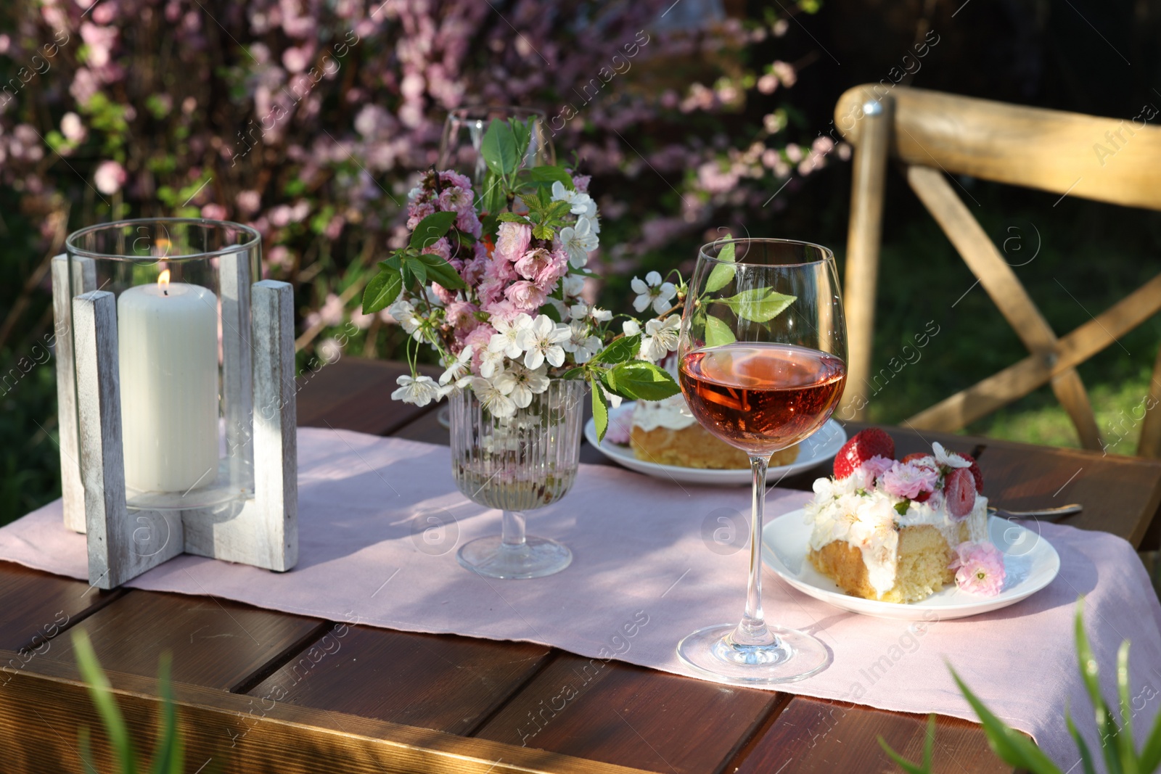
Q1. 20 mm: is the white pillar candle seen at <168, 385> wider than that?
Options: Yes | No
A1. Yes

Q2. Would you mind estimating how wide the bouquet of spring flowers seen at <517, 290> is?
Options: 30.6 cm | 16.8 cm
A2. 16.8 cm

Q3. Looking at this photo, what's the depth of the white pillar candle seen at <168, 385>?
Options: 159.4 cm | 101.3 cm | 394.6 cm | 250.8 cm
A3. 101.3 cm

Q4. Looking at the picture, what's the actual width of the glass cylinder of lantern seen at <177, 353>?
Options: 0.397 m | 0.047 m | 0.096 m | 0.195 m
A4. 0.096 m

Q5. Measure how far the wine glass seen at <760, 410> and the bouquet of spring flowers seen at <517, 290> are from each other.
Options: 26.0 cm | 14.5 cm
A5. 14.5 cm

